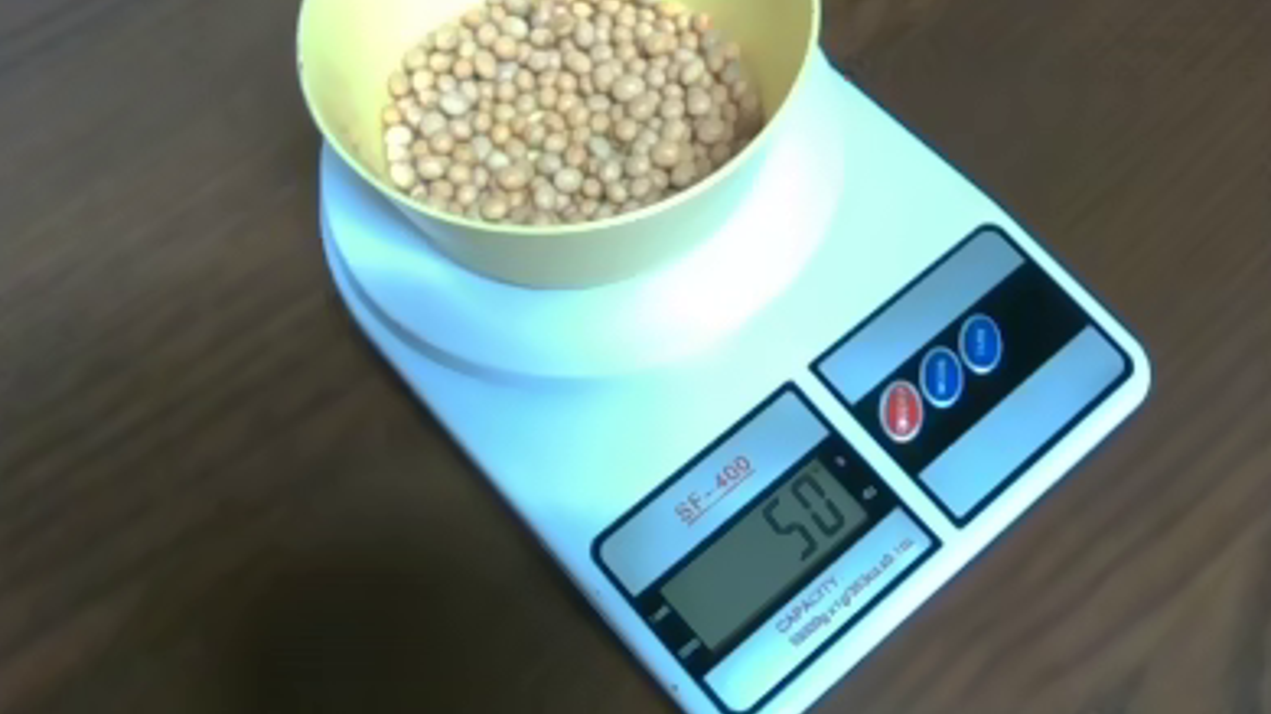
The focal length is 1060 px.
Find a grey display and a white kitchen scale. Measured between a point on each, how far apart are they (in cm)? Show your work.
Grey display: pixel (806, 520), depth ~ 25.8 cm
White kitchen scale: pixel (770, 422), depth ~ 26.5 cm
Difference across the image ~ 2.5 cm
Depth difference = 26.5 - 25.8 = 0.7 cm
Total distance = sqrt(difference across the image**2 + depth difference**2) = sqrt(2.5**2 + 0.7**2) = 2.6 cm
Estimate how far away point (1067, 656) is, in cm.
26.1
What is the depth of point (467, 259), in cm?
24.9
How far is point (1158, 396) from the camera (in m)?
0.29
